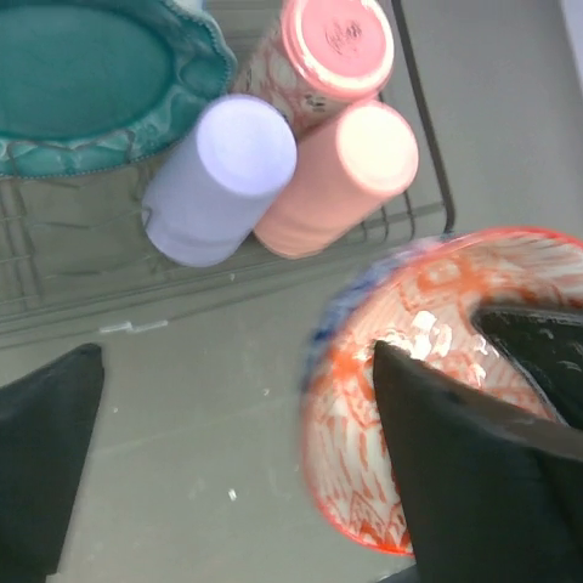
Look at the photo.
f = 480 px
Would getting the small bowl at (422, 309) to the teal scalloped plate at (0, 88) involve moving it closer to the camera or farther from the camera?
farther
How should the cup at (221, 179) be displaced, using the camera's left/right, up/down and forward/back directions, so that it sits where the small bowl at (422, 309) is? [inches]
right by 3.1 inches, down by 2.7 inches, back by 3.1 inches
Considering only the vertical axis of the image, is the teal scalloped plate at (0, 88) down or up from the small bowl at (422, 309)?
up
If the small bowl at (422, 309) were picked up and set down at the teal scalloped plate at (0, 88), which way would it have moved across the image: left or right?
left
At a 4.8 inches opening, is the cup narrow enough for the gripper fingers? Answer yes or no.
yes
